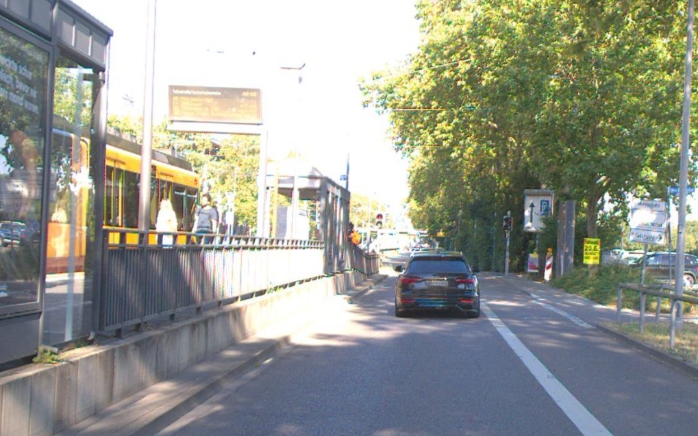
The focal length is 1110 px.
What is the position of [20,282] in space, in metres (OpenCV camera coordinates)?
(-2.22, 0.42, 7.76)

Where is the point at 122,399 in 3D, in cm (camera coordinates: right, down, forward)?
(-195, 150, 975)

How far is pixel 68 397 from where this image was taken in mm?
8323

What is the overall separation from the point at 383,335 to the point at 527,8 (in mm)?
23506

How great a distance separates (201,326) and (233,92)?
24.0ft

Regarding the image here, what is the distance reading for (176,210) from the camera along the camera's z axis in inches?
1047

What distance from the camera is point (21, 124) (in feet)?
25.7

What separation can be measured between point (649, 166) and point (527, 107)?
4.61m

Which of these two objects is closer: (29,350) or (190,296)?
(29,350)

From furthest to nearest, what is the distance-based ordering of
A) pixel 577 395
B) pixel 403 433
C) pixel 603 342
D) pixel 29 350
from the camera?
pixel 603 342 > pixel 577 395 > pixel 403 433 > pixel 29 350

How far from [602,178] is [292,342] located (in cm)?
2861

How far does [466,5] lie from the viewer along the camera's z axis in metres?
50.9

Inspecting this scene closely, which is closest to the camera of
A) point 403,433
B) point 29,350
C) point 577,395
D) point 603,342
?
point 29,350

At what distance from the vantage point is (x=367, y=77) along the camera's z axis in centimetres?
5763

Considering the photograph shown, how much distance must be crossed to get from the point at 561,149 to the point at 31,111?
3346 centimetres

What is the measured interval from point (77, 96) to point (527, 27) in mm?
31423

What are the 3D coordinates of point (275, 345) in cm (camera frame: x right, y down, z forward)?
(-105, 175, 1597)

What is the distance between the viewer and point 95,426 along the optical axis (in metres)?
8.51

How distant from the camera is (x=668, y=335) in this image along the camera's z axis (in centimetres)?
1767

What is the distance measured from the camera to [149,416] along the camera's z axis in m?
9.11

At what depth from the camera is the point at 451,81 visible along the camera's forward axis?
52016mm

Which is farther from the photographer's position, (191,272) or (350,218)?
(350,218)
